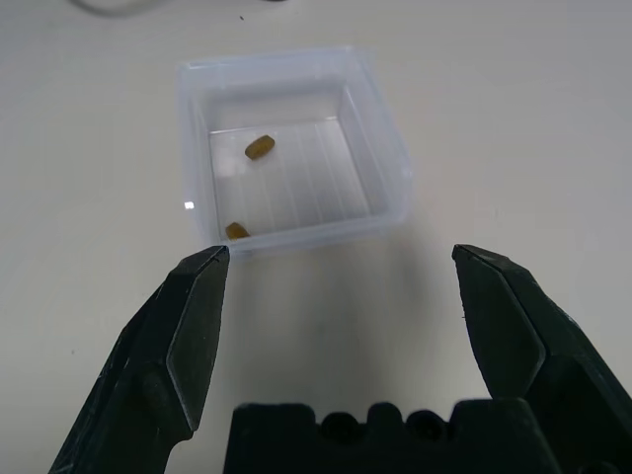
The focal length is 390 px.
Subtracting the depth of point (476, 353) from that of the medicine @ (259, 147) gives 10 cm.
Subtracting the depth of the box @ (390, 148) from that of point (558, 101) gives 5 cm.
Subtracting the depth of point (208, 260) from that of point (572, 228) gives 10 cm.
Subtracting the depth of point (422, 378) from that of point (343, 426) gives -10 cm.
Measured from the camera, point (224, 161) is 21 cm away.
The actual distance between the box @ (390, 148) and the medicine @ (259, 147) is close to 7 cm.
